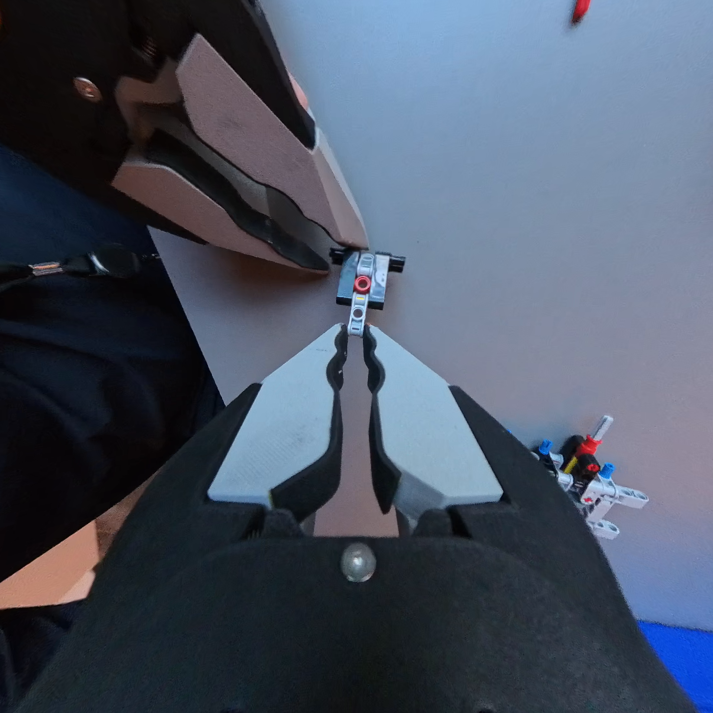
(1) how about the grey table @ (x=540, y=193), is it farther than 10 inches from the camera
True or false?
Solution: False.
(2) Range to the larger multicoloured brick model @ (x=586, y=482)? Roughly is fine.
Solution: 7 inches.
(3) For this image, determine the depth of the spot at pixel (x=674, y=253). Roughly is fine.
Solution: 6 inches.
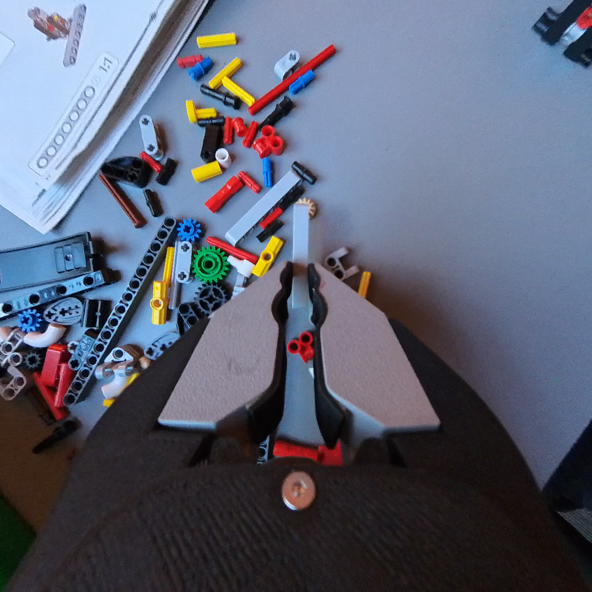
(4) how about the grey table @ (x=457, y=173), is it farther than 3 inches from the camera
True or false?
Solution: True.
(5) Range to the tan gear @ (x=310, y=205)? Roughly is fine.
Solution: 6 inches.
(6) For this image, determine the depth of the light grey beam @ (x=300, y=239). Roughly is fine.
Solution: 6 inches.
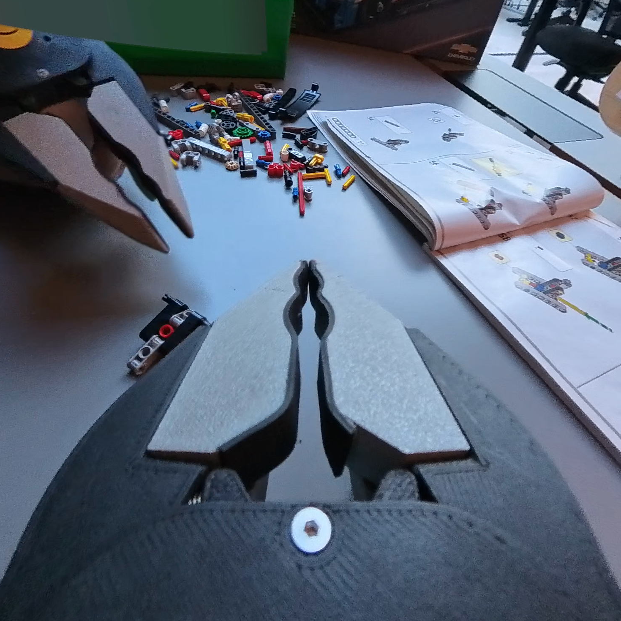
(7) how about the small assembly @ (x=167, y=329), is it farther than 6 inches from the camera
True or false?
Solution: True.
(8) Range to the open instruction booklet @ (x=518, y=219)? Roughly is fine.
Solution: 11 inches.
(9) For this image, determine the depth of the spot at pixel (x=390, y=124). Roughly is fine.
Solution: 16 inches.
